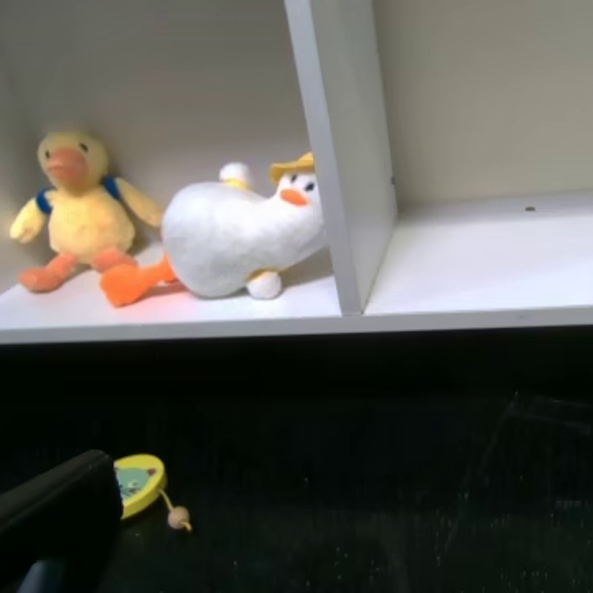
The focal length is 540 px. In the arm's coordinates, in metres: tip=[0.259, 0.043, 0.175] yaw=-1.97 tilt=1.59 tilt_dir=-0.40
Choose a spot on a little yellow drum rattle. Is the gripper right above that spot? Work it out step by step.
Little yellow drum rattle: at (139, 468)
Going straight down, the gripper lands: below the picture
Gap right in the picture ≈ -0.181 m
Gap up in the picture ≈ 0.181 m
Picture right, in the arm's axes = (cos(yaw), sin(yaw)) = (cos(-1.97), sin(-1.97)) = (-0.389, -0.921)
Picture up, in the arm's axes = (-sin(yaw), cos(yaw)) = (0.921, -0.389)
Move = gap right × picture right + gap up × picture up = -0.181 × (-0.389, -0.921) + 0.181 × (0.921, -0.389) = (0.237, 0.096) m
Target = tip + move = (0.259, 0.043) + (0.237, 0.096) = (0.496, 0.139) m
Distance to move = √(0.237² + 0.096²) = 0.256 m
Lined up (within 0.02 m)? 0.256 ≥ 0.02, so no
